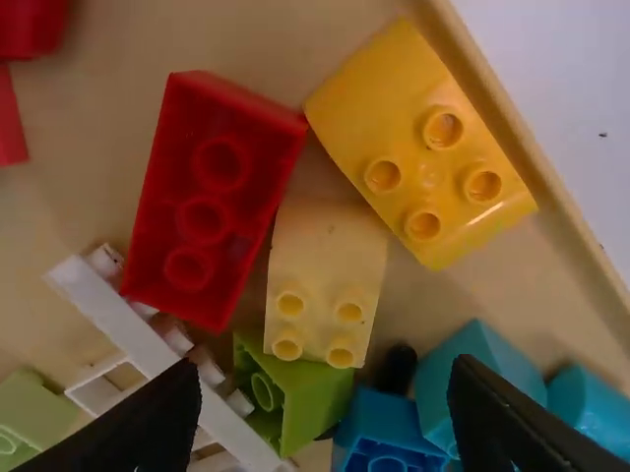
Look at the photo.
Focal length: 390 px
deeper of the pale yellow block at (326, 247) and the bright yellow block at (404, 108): pale yellow block
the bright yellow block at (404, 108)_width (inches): 1.2
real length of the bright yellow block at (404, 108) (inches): 2.3
